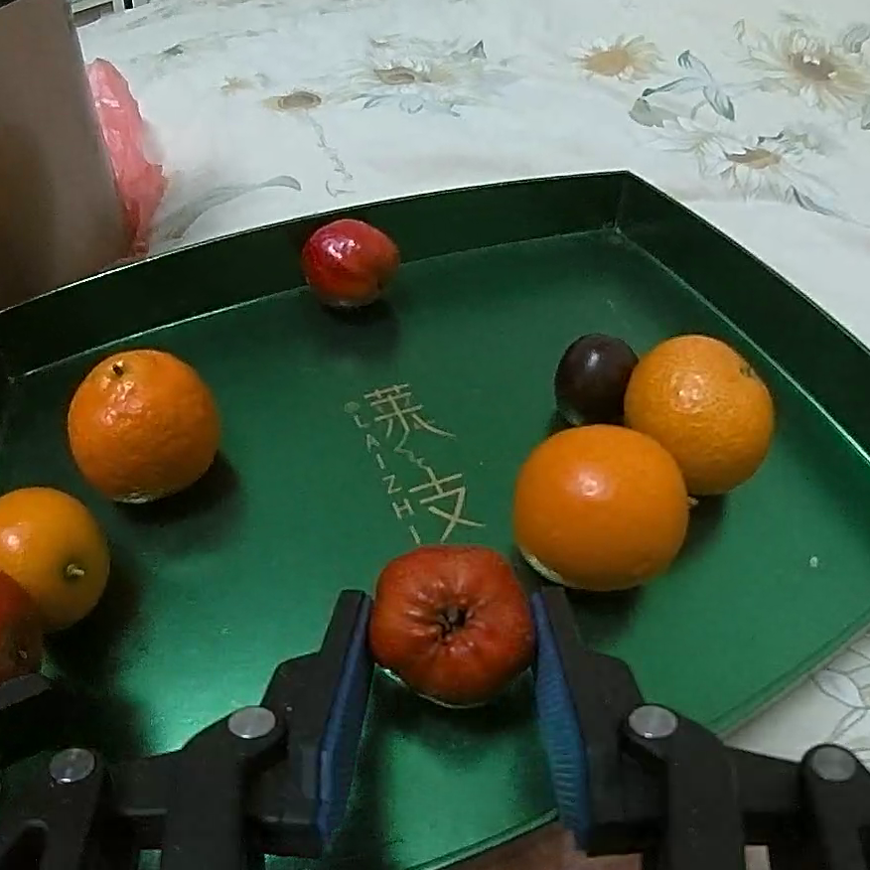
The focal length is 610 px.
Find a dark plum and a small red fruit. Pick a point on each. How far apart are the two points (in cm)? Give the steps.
Dark plum: pixel (594, 379), depth ≈ 17.4 cm
Small red fruit: pixel (349, 261), depth ≈ 21.0 cm
Gap across the image ≈ 9.1 cm
Depth gap = 21.0 - 17.4 = 3.6 cm
Total distance = sqrt(gap across the image^2 + depth gap^2) = sqrt(9.1^2 + 3.6^2) = 9.8 cm
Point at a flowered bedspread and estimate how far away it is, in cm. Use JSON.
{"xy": [766, 78], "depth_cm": 40.4}
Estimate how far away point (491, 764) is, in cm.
11.9
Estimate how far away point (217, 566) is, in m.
0.151
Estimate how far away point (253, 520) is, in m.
0.162
